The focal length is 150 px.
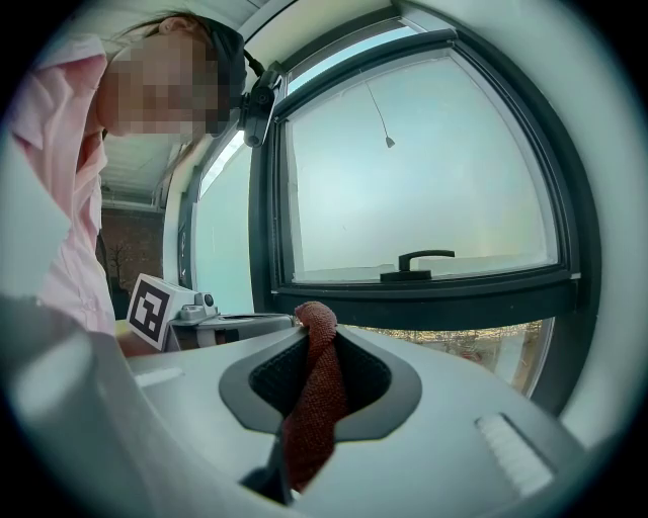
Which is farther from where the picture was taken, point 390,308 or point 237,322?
point 390,308

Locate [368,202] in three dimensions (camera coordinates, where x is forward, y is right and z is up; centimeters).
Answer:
(41.5, 12.6, 14.6)

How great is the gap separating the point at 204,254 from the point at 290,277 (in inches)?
51.26

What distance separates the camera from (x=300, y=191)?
56.0cm

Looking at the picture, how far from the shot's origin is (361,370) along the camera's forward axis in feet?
0.231

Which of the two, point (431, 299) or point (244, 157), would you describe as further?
point (244, 157)

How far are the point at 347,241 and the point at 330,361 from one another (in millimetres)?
387

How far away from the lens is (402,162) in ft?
1.164

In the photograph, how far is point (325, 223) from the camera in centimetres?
49.8

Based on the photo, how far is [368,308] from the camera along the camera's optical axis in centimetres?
34.9

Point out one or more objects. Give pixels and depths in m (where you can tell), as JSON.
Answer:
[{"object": "cloth", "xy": [314, 390], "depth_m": 0.078}, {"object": "black window handle", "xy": [408, 263]}]

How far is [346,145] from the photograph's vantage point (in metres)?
0.447

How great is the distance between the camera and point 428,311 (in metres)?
0.273

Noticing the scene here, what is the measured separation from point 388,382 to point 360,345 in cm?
2.7

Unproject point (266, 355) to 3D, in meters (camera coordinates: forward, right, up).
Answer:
(0.063, -0.027, -0.049)

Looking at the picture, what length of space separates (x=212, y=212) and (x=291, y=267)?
1.129m

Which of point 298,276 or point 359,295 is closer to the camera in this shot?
point 359,295

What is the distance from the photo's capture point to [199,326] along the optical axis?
0.127 metres
